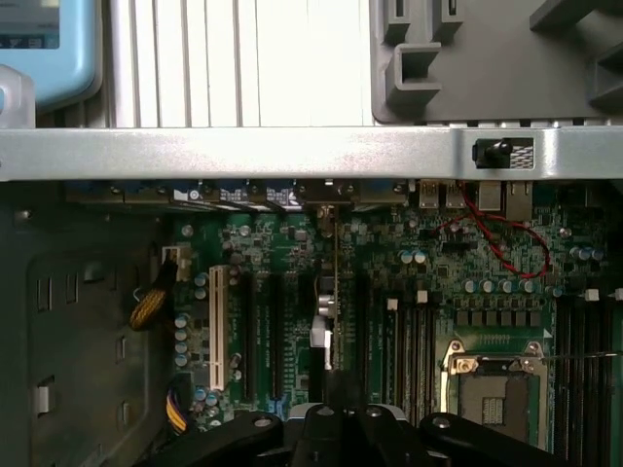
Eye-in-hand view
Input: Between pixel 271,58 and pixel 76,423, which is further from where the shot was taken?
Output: pixel 271,58
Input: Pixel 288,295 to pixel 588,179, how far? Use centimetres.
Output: 19.6 centimeters
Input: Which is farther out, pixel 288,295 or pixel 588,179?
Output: pixel 288,295
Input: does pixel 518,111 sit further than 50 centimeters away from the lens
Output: no
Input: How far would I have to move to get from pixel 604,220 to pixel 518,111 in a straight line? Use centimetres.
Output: 10.0 centimeters
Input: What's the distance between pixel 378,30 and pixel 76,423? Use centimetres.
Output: 31.0 centimeters
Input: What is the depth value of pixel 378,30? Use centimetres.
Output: 28.4 centimeters
